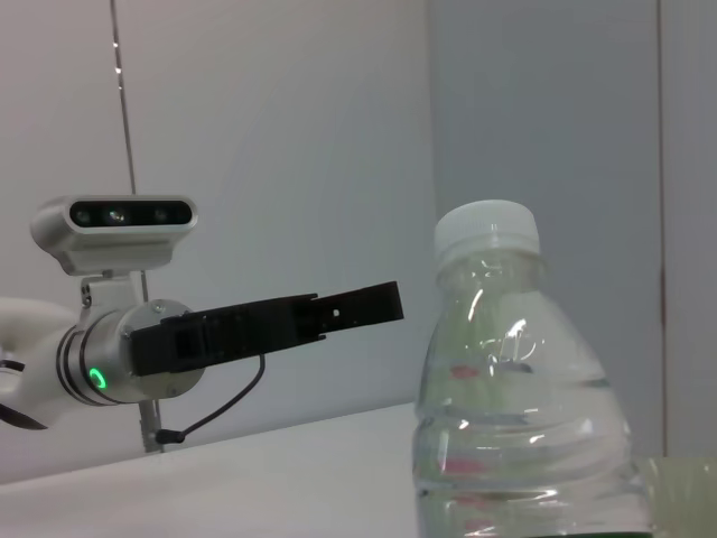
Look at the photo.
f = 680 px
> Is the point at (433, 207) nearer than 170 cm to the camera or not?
yes
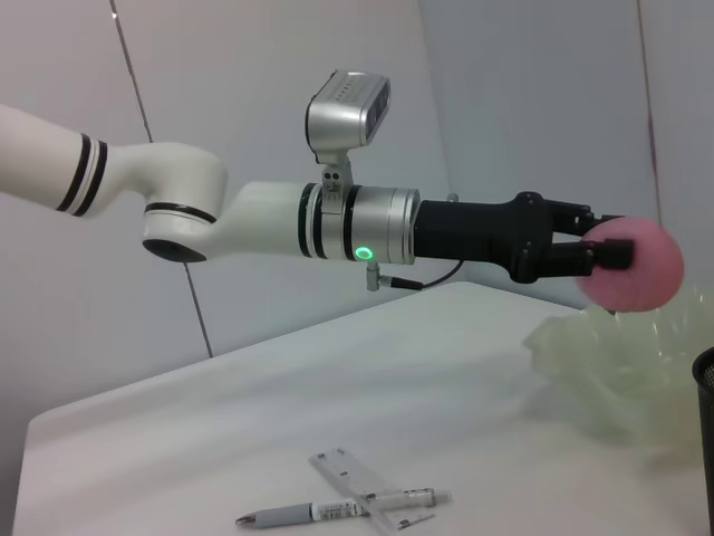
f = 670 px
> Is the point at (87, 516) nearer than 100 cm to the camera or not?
yes
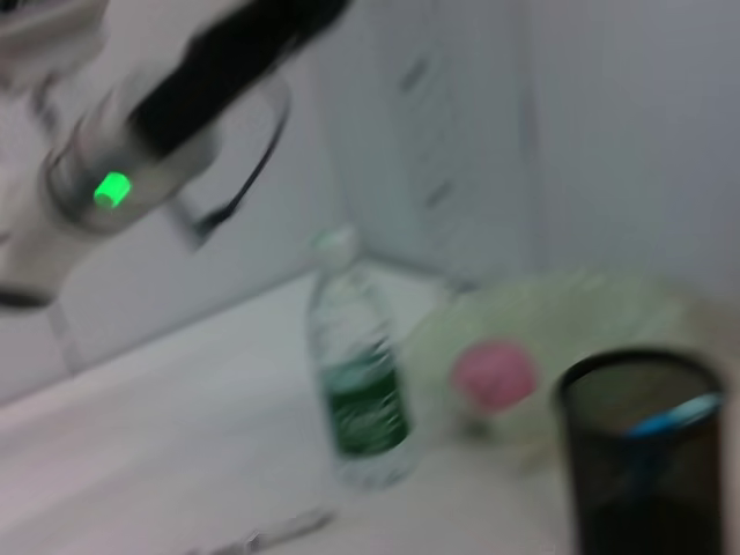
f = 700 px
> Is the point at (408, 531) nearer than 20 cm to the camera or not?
no
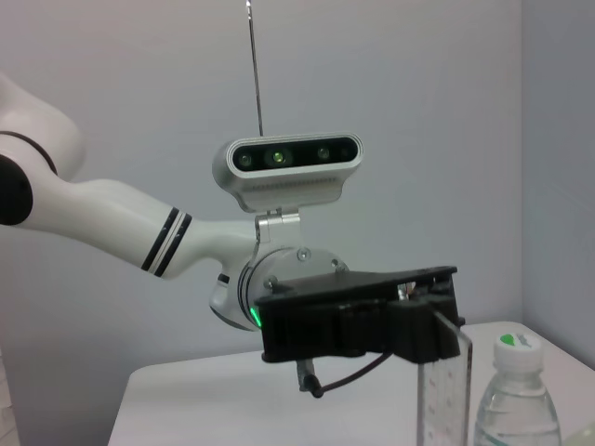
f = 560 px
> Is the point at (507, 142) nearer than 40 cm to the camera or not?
no
